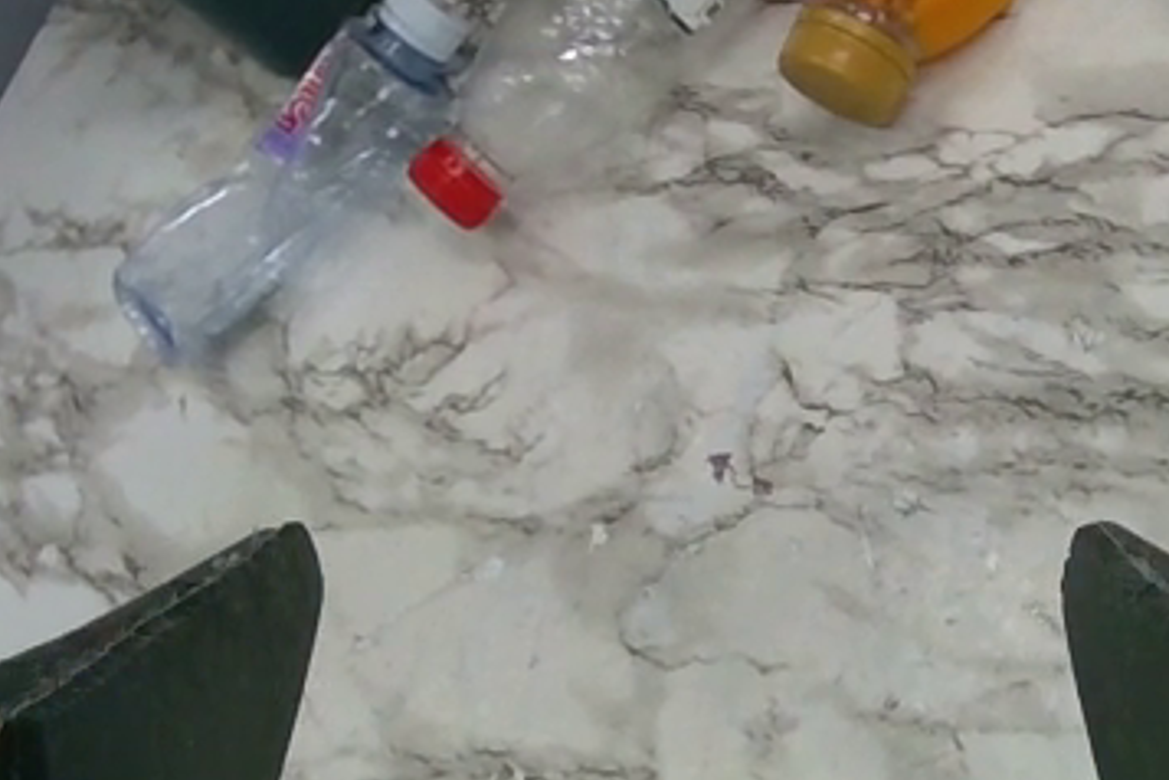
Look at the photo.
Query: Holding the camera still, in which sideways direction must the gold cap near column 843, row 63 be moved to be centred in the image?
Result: Left
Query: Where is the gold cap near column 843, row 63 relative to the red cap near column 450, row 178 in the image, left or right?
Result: Right
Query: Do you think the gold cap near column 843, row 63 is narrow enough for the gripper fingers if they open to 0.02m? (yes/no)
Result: No
